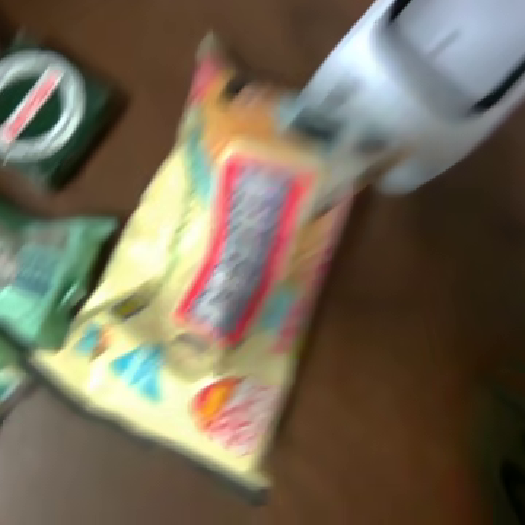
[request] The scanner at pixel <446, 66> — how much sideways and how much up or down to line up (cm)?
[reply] Right: 11.8 cm, up: 6.2 cm.
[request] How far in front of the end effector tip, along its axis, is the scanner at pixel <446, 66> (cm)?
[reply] 18.4 cm.
